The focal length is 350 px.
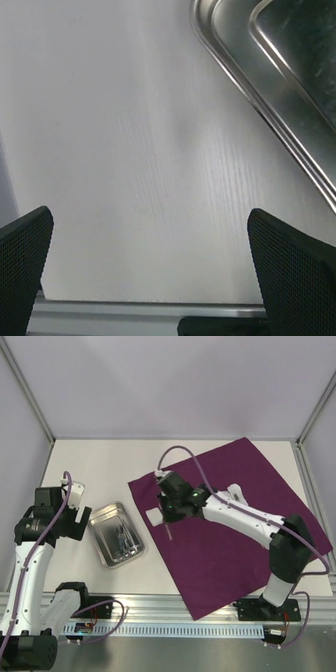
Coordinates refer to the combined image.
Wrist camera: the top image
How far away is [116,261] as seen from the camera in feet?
1.19

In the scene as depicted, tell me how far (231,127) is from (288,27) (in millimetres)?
89

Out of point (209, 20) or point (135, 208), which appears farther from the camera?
point (135, 208)

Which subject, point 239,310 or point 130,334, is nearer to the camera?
point 239,310

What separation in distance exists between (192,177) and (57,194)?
0.15m

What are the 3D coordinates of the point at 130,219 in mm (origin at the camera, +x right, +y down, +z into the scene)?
(-38, 51, 346)

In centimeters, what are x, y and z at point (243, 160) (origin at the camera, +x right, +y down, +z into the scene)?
(6.5, -0.7, 30.2)

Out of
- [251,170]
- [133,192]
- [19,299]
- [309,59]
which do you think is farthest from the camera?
[133,192]

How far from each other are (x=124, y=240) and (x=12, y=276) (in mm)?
253

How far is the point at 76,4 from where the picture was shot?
30.5cm

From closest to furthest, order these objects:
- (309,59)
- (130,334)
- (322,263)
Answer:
(322,263) → (309,59) → (130,334)

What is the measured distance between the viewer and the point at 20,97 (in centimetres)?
34.3

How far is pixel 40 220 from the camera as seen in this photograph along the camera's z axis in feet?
0.43

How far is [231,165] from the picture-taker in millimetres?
306

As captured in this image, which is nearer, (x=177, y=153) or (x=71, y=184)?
(x=177, y=153)

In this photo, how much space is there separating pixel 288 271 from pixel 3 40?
0.34 m

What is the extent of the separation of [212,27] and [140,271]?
0.24 m

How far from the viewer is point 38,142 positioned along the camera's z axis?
1.152 feet

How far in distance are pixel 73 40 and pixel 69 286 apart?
265mm

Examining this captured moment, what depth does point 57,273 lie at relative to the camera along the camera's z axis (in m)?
0.39

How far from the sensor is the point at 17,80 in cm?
33.9

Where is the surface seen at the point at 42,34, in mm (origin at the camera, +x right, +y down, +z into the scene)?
(-120, -126, 320)

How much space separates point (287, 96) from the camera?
0.918 feet
